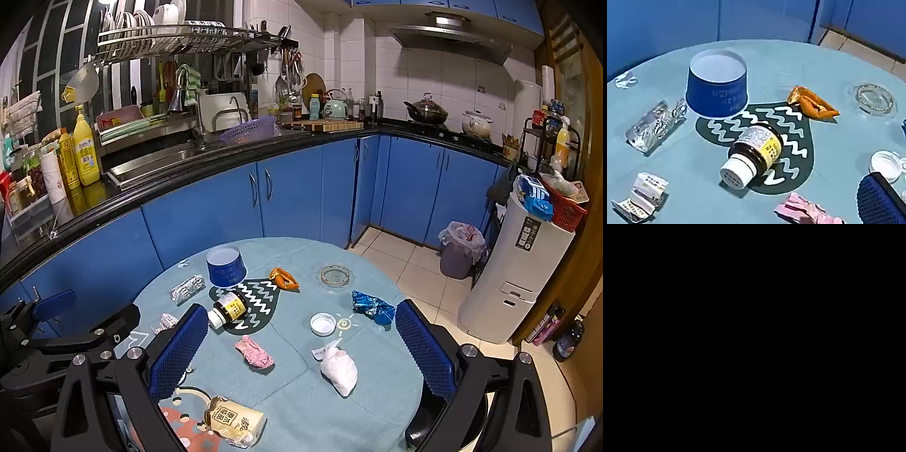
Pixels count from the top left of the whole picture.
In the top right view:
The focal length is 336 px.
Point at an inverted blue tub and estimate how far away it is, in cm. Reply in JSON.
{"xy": [717, 82], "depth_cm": 38.6}
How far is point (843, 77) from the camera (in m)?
0.489
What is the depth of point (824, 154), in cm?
37.2
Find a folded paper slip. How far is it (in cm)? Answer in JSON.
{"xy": [642, 196], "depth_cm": 30.2}
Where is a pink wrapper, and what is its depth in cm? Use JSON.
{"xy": [811, 219], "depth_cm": 27.8}
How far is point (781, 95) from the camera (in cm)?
45.2
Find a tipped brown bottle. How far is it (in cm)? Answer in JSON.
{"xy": [754, 154], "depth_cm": 32.2}
